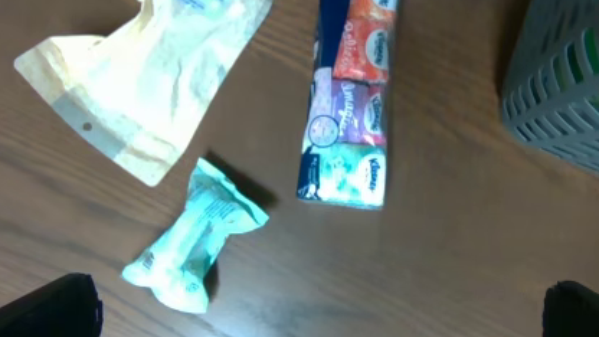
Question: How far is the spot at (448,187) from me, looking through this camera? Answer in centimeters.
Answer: 44.2

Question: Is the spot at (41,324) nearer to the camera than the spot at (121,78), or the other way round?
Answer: spot at (41,324)

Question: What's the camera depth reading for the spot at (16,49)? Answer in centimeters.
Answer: 47.3

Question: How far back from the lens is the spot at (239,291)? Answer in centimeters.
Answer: 44.2

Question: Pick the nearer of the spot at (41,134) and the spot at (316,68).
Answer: spot at (316,68)

